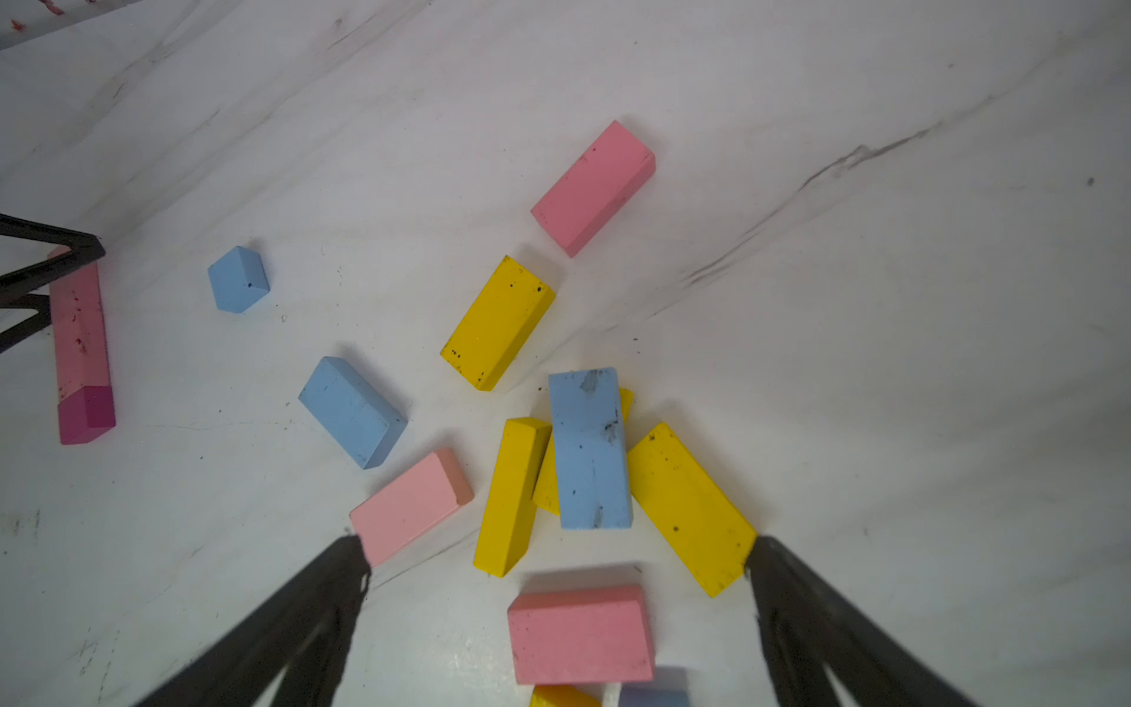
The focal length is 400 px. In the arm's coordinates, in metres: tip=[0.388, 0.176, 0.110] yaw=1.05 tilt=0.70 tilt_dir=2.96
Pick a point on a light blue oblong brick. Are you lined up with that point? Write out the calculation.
Light blue oblong brick: at (589, 446)
Going straight down, the gripper lands at: (600, 507)
Offset right in the picture ≈ -0.004 m
Offset up in the picture ≈ 0.022 m
Picture right, in the arm's axes = (cos(yaw), sin(yaw)) = (cos(1.05), sin(1.05)) = (0.498, 0.867)
Picture up, in the arm's axes = (-sin(yaw), cos(yaw)) = (-0.867, 0.498)
Move = offset right × picture right + offset up × picture up = -0.004 × (0.498, 0.867) + 0.022 × (-0.867, 0.498) = (-0.021, 0.007) m
New position = tip + move = (0.388, 0.176) + (-0.021, 0.007) = (0.367, 0.183) m
Length of the move = √((-0.021)² + 0.007²) = 0.022 m
Lined up (within 0.02 m)? 0.022 ≥ 0.02, so no
